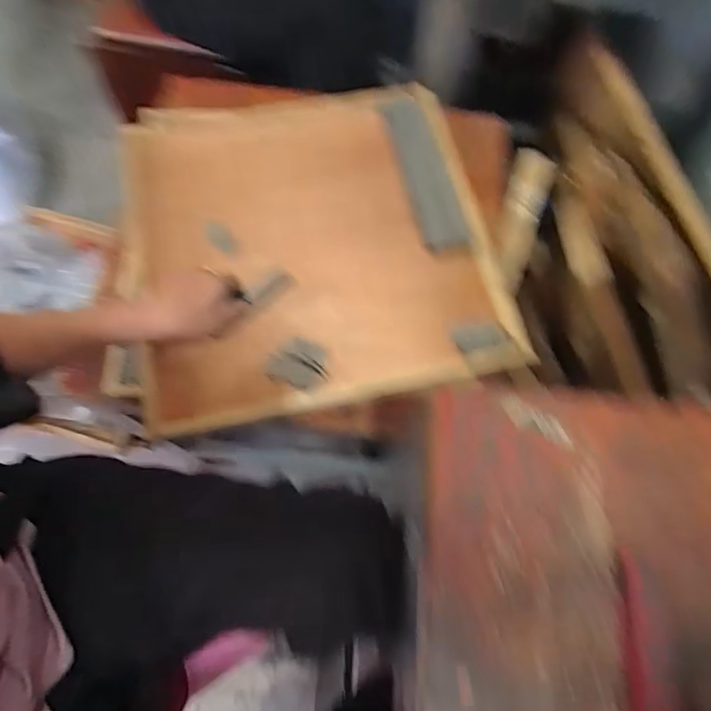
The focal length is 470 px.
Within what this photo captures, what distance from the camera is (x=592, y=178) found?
0.52 meters

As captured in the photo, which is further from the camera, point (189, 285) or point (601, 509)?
point (189, 285)

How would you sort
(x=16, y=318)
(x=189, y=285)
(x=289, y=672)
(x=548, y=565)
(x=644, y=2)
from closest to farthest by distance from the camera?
1. (x=548, y=565)
2. (x=16, y=318)
3. (x=189, y=285)
4. (x=644, y=2)
5. (x=289, y=672)

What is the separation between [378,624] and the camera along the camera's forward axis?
1.248ft

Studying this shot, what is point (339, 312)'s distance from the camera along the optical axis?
1.774ft

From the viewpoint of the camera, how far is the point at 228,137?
610 millimetres

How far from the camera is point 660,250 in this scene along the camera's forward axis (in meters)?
0.40

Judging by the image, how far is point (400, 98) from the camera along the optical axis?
2.083 ft

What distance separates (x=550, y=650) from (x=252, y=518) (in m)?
0.25

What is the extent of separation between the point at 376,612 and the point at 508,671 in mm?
154

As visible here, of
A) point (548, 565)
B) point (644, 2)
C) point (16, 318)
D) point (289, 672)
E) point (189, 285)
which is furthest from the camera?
point (289, 672)

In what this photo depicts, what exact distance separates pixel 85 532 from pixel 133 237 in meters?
0.33

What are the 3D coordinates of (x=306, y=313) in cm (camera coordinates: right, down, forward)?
(-5.6, -4.8, 53.8)

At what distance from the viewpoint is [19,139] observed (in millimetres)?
1103

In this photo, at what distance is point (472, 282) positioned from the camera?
0.55 m

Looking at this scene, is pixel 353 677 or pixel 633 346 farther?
pixel 353 677

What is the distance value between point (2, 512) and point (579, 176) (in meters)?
0.65

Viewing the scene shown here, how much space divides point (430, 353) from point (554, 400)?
0.726 ft

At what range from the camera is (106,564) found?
1.289ft

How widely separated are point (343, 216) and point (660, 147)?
1.405 feet

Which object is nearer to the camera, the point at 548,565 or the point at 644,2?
the point at 548,565

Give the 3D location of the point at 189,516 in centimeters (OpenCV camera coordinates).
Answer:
(-14.2, 13.8, 40.3)

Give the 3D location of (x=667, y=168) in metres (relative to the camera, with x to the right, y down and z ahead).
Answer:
(0.414, -0.248, 0.623)
